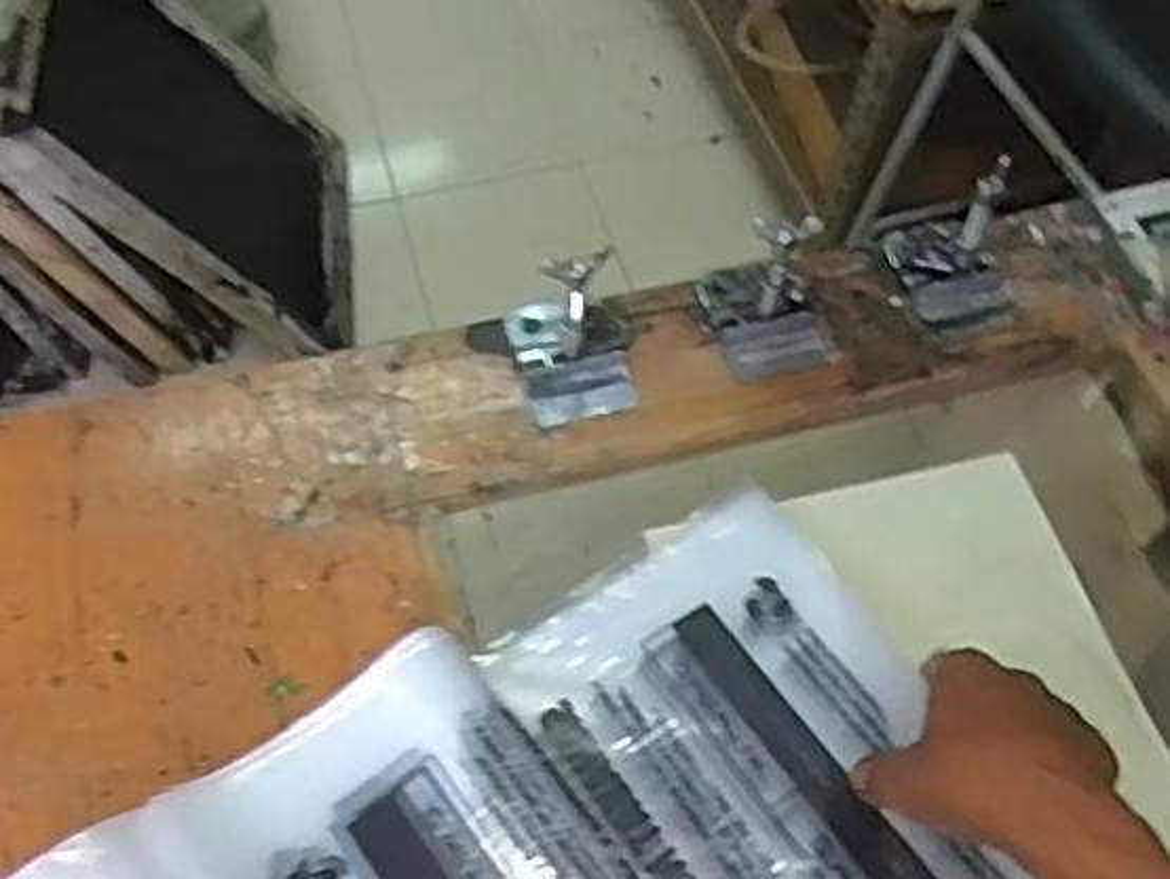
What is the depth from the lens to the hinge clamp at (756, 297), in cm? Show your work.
Opposite edges: (759, 218), (759, 378)
Real span parallel to the image plane ≈ 9.2 cm
Span in pixels = 378 - 218 = 160 px
Focal length ≈ 1190 px
Depth = focal length × real span / span in pixels = 1190 × 9.2 / 160 = 68.4 cm
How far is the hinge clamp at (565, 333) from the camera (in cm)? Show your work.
Opposite edges: (550, 260), (587, 419)
Real span parallel to the image plane ≈ 9.0 cm
Span in pixels = √((587 - 550)² + (419 - 260)²) = 163 px
Depth = focal length × real span / span in pixels = 1190 × 9.0 / 163 = 65.7 cm
